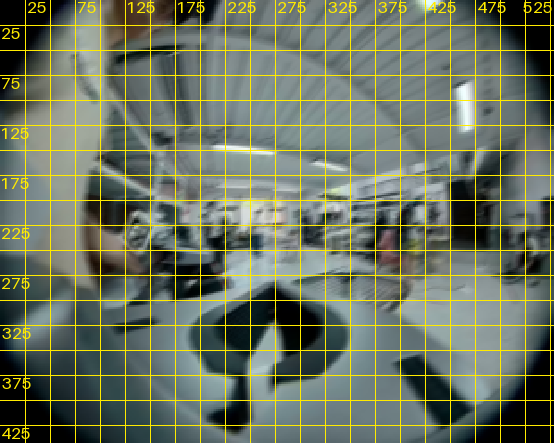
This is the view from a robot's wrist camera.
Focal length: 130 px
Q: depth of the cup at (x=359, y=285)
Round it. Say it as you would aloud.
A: Fifty-eight centimetres
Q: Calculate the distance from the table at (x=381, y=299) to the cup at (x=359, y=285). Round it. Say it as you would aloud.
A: Seventeen centimetres
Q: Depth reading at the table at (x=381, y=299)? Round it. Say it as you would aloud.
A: Fifty-four centimetres
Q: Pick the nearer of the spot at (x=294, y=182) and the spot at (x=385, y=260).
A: The spot at (x=385, y=260)
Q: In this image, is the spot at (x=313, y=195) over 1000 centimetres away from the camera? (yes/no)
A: No
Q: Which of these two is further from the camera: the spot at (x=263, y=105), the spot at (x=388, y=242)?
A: The spot at (x=388, y=242)
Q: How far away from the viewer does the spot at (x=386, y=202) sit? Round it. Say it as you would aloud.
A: Three hundred centimetres
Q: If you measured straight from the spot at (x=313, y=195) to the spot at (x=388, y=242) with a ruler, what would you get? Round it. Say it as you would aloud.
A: Three hundred forty-one centimetres
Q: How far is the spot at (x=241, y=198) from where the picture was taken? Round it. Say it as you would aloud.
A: Five hundred six centimetres
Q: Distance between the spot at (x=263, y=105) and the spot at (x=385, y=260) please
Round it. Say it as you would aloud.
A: Three hundred forty-three centimetres
